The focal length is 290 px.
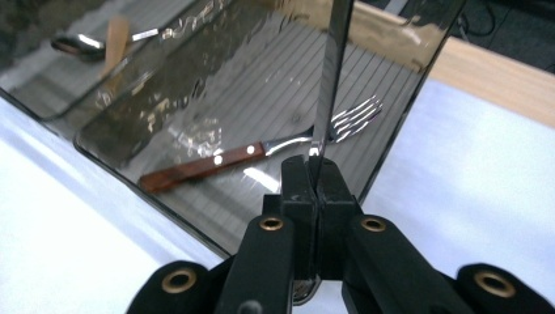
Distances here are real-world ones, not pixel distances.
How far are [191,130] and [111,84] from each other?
0.08 m

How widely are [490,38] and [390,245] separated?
5.088ft

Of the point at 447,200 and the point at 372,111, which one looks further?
the point at 372,111

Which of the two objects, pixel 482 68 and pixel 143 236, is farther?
pixel 482 68

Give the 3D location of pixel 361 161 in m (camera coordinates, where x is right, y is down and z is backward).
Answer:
(0.070, 0.004, -0.236)

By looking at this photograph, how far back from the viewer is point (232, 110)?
10.21 inches

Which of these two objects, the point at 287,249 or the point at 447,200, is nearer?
the point at 287,249

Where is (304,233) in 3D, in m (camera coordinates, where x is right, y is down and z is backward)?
(0.007, 0.021, -0.077)

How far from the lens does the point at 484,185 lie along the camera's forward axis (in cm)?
22.7

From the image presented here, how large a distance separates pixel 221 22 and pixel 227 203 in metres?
0.14

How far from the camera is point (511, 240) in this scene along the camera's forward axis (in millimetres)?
207

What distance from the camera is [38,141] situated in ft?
0.81

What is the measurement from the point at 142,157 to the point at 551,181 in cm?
33.4

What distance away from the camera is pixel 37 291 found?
194mm

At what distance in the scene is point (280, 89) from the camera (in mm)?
271

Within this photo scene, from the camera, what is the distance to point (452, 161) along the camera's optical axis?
0.24 metres

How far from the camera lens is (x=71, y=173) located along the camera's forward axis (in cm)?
23.3

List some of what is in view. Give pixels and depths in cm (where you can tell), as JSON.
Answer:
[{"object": "table knife", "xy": [333, 72]}, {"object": "fork", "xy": [255, 152], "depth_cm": 22.7}]
